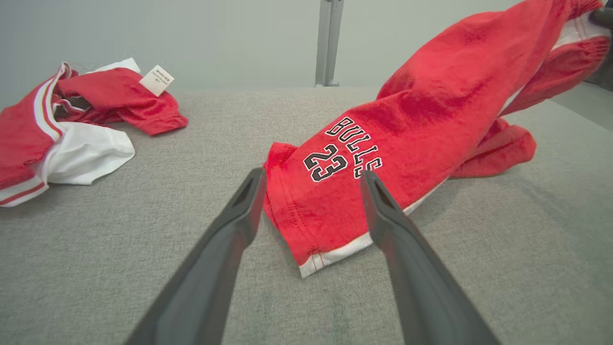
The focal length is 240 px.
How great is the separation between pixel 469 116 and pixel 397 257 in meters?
0.147

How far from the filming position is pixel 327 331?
0.140 metres

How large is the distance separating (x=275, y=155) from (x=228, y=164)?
0.189 ft

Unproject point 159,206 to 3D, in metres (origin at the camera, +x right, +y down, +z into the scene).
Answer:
(-0.122, 0.035, 0.192)

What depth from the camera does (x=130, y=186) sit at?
0.675 ft

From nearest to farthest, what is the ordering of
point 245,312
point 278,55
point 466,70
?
point 245,312, point 466,70, point 278,55

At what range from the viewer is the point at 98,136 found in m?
0.222

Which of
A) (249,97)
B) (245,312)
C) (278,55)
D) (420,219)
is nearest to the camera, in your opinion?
(245,312)

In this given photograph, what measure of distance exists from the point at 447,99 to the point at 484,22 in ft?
0.250

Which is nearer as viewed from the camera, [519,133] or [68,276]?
[68,276]

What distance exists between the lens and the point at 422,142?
0.179 meters

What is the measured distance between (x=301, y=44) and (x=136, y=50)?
1.351 ft

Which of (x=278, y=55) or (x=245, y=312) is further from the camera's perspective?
(x=278, y=55)

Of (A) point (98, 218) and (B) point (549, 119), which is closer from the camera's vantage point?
(A) point (98, 218)

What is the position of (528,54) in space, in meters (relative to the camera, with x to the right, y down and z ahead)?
(0.157, -0.078, 0.157)

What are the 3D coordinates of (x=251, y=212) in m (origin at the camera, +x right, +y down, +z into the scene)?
(-0.019, 0.016, 0.082)

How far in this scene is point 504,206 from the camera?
0.703 feet

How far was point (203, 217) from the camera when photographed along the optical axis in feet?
0.614

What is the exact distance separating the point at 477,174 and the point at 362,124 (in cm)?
13.9

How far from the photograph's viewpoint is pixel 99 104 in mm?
247

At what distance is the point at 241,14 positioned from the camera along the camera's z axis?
55.7cm

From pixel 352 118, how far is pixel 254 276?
0.149 metres

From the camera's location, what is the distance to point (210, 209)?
193 millimetres
